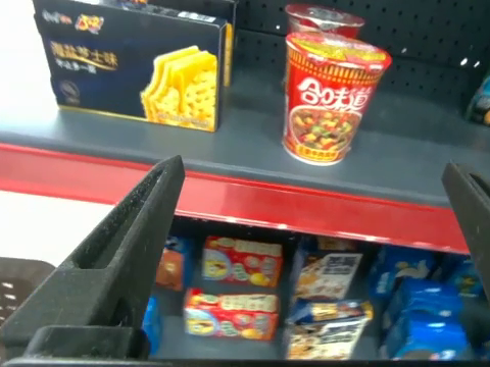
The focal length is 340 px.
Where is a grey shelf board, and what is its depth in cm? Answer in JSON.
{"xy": [417, 136], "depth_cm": 43.0}
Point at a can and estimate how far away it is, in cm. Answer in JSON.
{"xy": [338, 65], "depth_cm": 26.1}
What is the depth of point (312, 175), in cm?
31.2
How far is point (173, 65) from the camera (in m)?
0.300
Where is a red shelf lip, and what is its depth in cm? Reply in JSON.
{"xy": [8, 167], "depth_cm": 27.8}
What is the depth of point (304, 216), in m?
0.303
